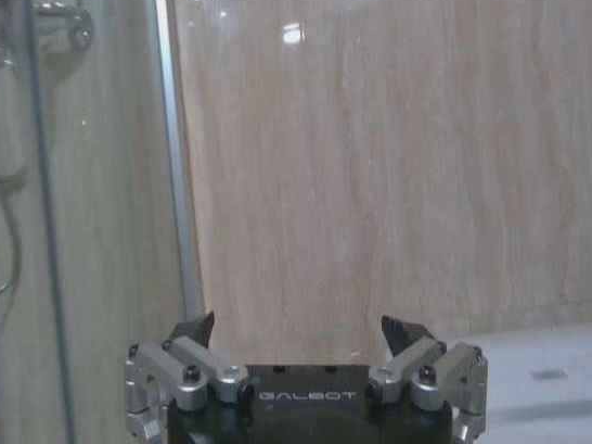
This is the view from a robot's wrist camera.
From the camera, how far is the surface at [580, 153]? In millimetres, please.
699 millimetres

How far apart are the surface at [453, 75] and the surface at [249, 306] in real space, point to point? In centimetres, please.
54.5 centimetres

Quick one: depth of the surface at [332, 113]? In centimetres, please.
72.8 centimetres

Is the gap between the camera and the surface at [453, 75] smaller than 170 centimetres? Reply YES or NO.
YES

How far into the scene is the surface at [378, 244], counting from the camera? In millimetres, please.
726 millimetres

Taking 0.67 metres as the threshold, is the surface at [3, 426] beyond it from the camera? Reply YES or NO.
NO

